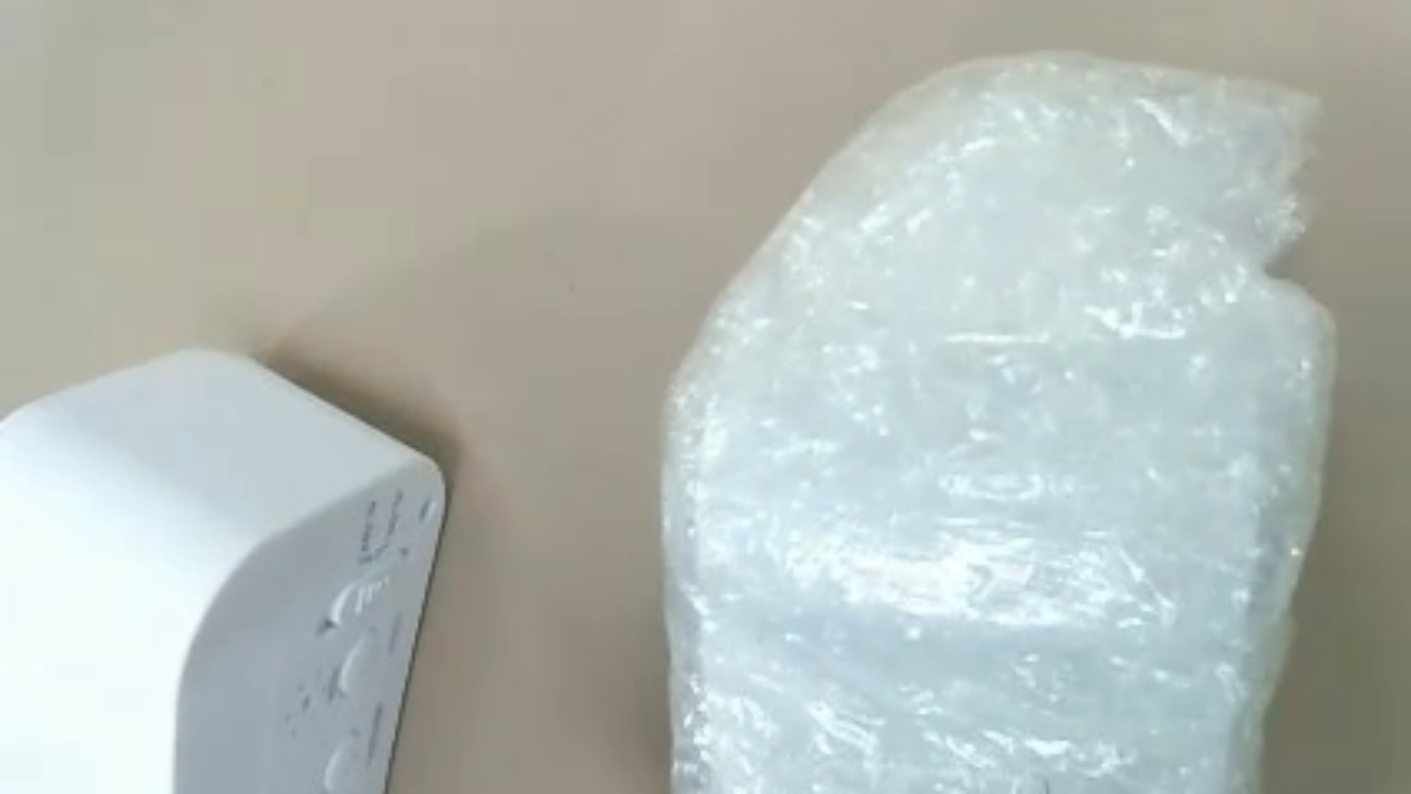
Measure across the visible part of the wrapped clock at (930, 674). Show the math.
True size ≈ 5.2 cm
Edge pixels: (672, 674), (1276, 674)
Size in the image = 1276 - 672 = 604 px
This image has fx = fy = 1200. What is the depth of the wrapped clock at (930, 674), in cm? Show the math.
Distance = focal length × true size / size in the image = 1200 × 5.2 / 604 = 10.3 cm
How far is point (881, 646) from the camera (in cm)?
9.8
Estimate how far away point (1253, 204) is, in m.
0.099
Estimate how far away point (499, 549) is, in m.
0.193
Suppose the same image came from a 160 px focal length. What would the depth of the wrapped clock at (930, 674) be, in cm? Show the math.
Distance = focal length × true size / size in the image = 160 × 5.2 / 604 = 1.4 cm
